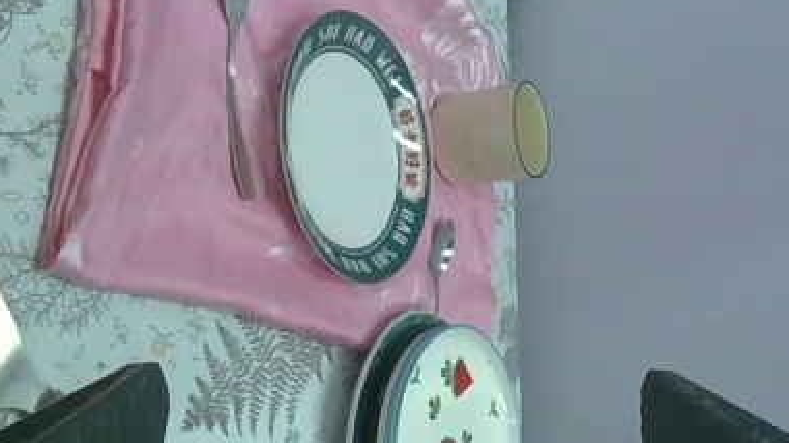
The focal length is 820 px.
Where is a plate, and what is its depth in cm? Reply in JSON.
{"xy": [353, 121], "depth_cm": 61.8}
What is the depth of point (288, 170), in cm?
52.6
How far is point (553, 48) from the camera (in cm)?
95.0
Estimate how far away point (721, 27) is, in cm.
86.1
